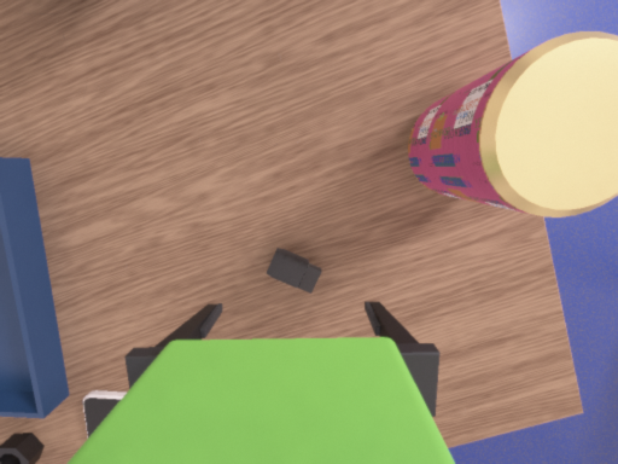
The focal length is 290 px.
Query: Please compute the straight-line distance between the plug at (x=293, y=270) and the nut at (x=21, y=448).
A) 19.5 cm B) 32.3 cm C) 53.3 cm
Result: B)
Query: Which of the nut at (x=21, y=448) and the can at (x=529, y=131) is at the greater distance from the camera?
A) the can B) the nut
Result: B)
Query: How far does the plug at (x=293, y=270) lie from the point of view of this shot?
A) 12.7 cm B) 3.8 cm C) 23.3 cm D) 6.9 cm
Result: C)
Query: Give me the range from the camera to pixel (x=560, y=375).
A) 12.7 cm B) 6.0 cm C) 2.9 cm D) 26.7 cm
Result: D)
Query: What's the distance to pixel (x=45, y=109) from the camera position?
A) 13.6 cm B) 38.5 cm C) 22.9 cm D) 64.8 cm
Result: C)
